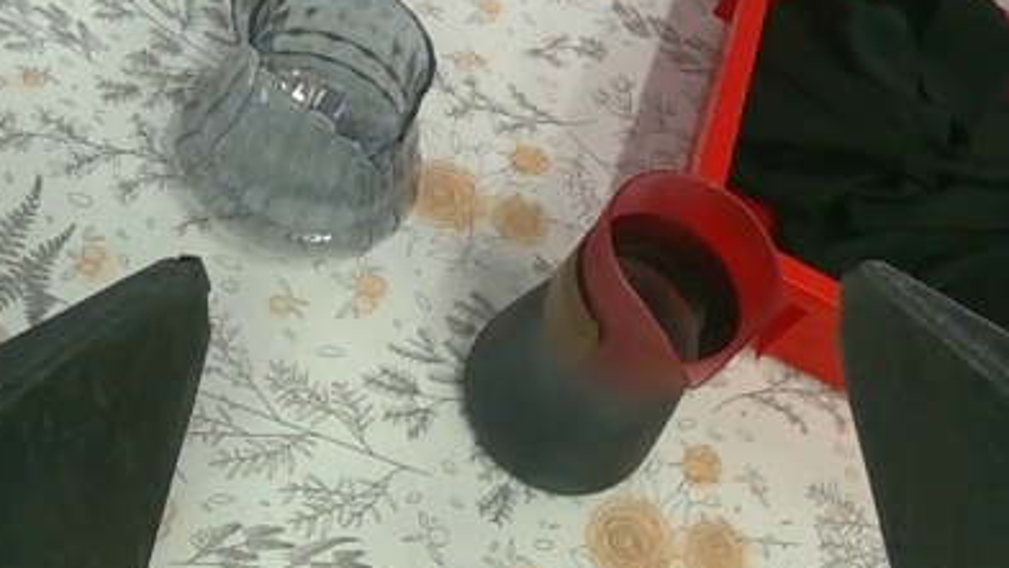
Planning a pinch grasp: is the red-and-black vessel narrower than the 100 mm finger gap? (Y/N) Y
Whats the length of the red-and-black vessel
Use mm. 147 mm
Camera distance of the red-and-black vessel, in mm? 380 mm
